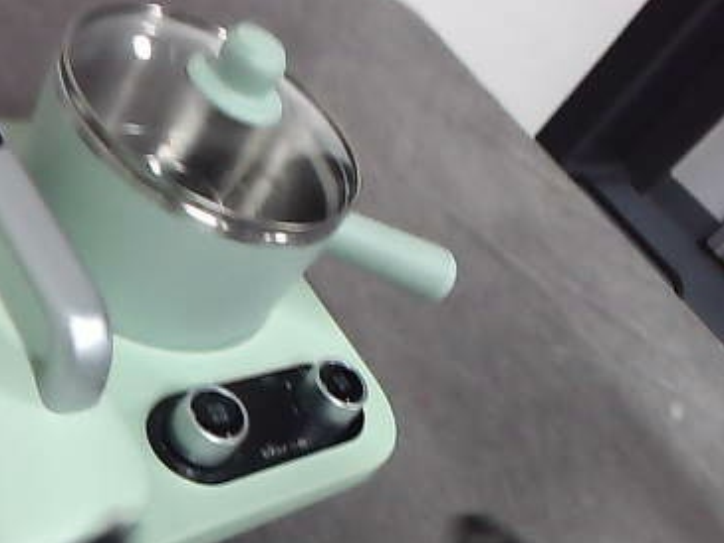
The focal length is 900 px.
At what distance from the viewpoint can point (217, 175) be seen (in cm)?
41.2

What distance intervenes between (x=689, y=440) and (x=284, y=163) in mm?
502

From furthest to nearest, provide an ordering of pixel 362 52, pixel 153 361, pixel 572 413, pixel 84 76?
pixel 362 52 → pixel 572 413 → pixel 153 361 → pixel 84 76

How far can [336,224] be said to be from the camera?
0.429 metres

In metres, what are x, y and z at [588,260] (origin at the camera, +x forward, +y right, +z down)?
(0.920, 0.224, -0.010)

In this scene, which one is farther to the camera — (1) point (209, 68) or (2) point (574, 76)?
(2) point (574, 76)

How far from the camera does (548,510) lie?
0.607 meters

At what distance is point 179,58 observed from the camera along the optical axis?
44.3cm

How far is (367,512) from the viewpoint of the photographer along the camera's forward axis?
513 mm

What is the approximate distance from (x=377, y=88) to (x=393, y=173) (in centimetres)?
14.4

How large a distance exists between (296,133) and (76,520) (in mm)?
226

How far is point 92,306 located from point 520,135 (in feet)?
2.615

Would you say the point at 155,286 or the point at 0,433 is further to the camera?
the point at 155,286

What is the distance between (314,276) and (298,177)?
209 mm

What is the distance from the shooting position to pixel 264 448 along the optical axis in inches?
16.63

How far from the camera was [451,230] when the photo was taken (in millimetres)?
807

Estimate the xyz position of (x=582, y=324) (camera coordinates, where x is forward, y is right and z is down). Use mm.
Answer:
(820, 196, 48)

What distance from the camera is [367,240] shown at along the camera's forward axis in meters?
0.489

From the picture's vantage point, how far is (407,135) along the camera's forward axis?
0.894 m

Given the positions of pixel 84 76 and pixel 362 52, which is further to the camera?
pixel 362 52

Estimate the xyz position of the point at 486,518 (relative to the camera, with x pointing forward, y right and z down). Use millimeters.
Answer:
(568, 79, 156)

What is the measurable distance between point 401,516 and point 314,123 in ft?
0.765

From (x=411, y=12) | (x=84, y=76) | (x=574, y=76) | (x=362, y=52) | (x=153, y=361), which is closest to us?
(x=84, y=76)
